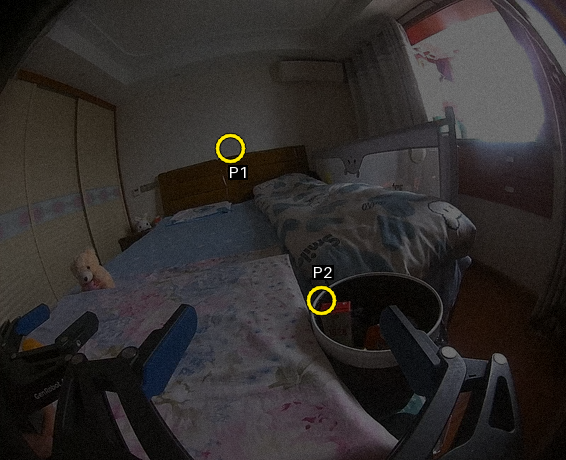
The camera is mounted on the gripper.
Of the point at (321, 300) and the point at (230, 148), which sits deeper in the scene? the point at (230, 148)
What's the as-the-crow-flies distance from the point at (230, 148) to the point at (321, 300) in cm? 231.1 cm
